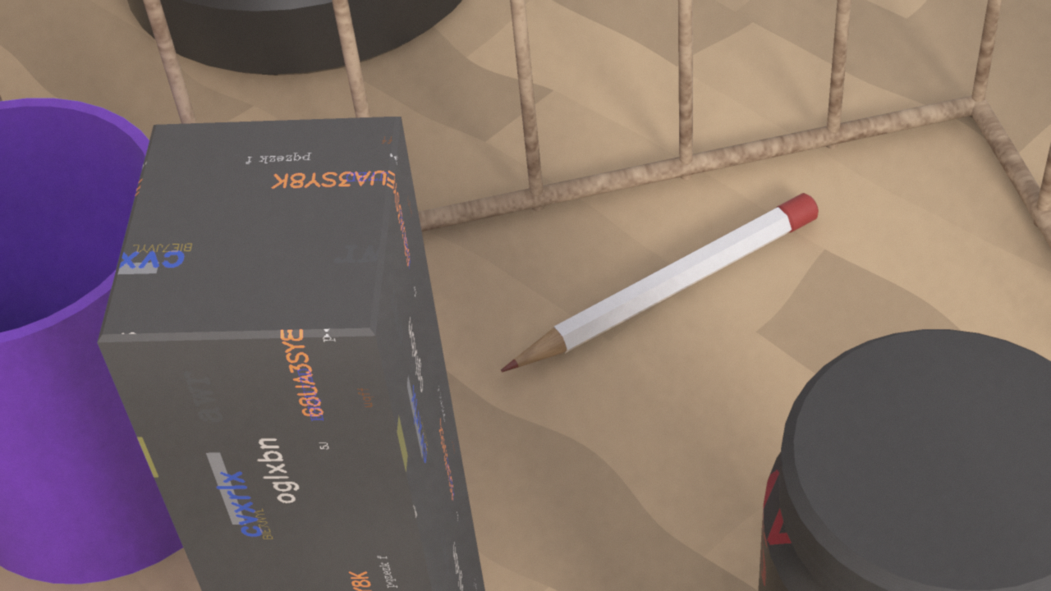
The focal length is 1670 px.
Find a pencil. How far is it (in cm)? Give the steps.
Location: (670, 280)
Edges: (501, 371), (815, 202)
Span in pixels = sqrt((815 - 501)**2 + (371 - 202)**2) = 357 px
Actual span ~ 10.9 cm
Depth = focal length * actual span / span in pixels = 1670 * 10.9 / 357 = 51.0 cm
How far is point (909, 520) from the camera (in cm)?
26.9
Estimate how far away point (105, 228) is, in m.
0.447
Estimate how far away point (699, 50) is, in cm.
55.8
